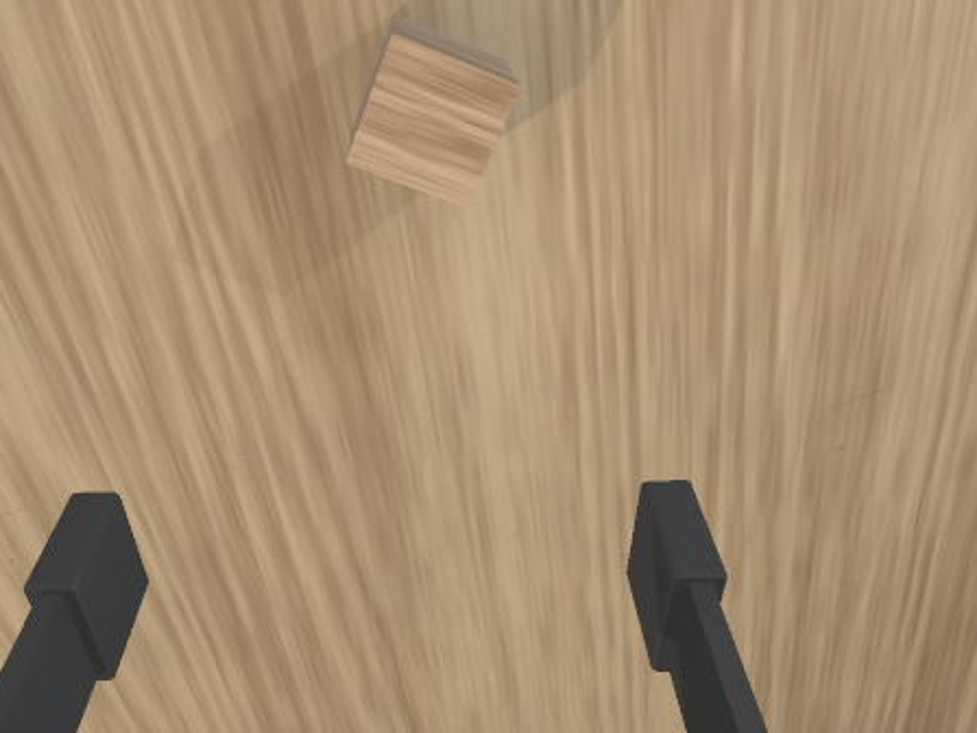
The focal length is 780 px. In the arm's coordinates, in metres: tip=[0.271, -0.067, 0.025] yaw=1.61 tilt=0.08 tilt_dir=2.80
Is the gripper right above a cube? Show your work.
Cube: pixel (432, 112)
Spot straight below the gripper: (390, 256)
Offset right in the picture ≈ 0.012 m
Offset up in the picture ≈ 0.050 m
Picture right, in the arm's axes = (cos(yaw), sin(yaw)) = (cos(1.61), sin(1.61)) = (-0.039, 0.999)
Picture up, in the arm's axes = (-sin(yaw), cos(yaw)) = (-0.999, -0.039)
Move = offset right × picture right + offset up × picture up = 0.012 × (-0.039, 0.999) + 0.050 × (-0.999, -0.039) = (-0.050, 0.010) m
Target = tip + move = (0.271, -0.067) + (-0.050, 0.010) = (0.221, -0.057) m
Length of the move = √((-0.050)² + 0.010²) = 0.051 m
Lined up (within 0.02 m)? 0.051 ≥ 0.02, so no
